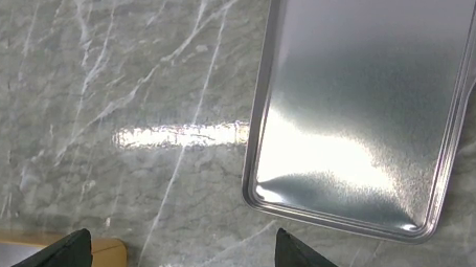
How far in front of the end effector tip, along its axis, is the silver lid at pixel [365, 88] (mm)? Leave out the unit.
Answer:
129
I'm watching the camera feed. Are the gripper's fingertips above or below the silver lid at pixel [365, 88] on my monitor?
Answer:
below
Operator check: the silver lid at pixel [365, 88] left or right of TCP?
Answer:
right
